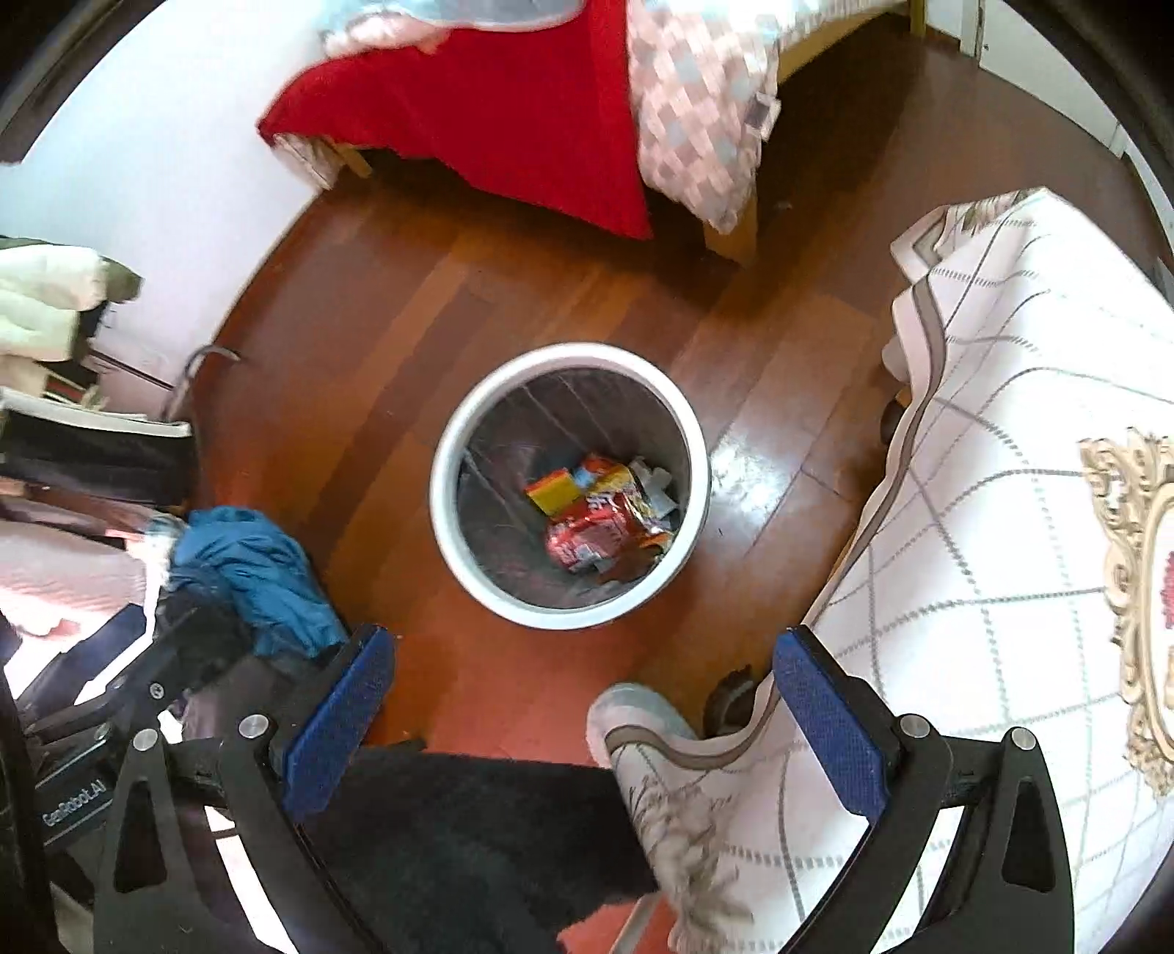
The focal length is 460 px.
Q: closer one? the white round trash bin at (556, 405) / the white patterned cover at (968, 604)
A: The white patterned cover
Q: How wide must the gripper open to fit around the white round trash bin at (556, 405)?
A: ~9.8 in
